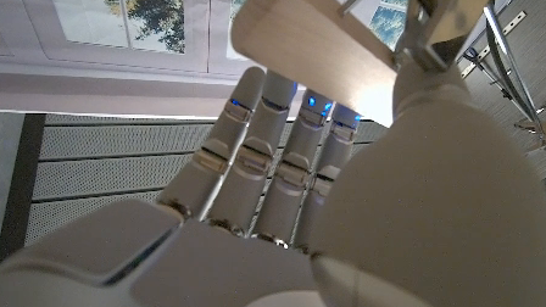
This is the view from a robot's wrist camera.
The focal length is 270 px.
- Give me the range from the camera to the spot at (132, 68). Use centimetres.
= 73.4
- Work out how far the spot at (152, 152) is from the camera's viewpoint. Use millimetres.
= 1575
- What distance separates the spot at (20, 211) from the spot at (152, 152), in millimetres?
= 571
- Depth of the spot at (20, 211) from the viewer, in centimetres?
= 126.7
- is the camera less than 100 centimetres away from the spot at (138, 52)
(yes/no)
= Yes
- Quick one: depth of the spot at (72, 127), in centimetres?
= 153.3
